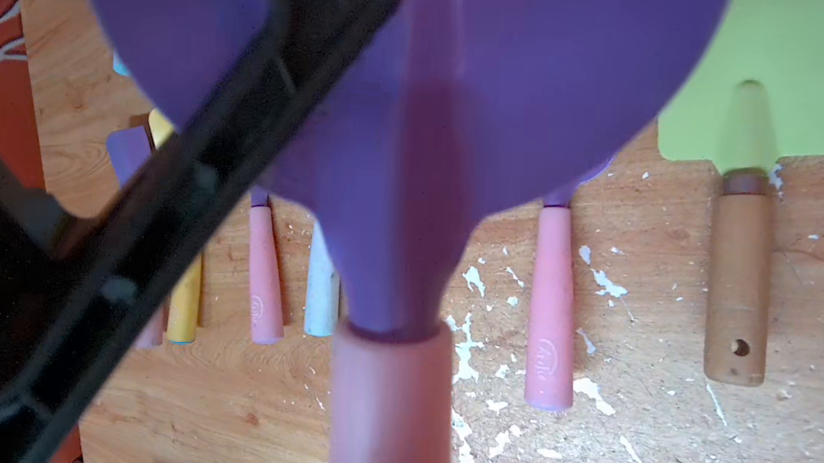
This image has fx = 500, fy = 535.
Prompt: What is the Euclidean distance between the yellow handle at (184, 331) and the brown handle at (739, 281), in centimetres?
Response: Roughly 42.0 cm.

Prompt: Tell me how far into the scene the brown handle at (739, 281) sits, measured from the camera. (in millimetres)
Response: Roughly 222 mm.

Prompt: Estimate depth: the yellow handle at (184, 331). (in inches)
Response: Roughly 18.0 in.

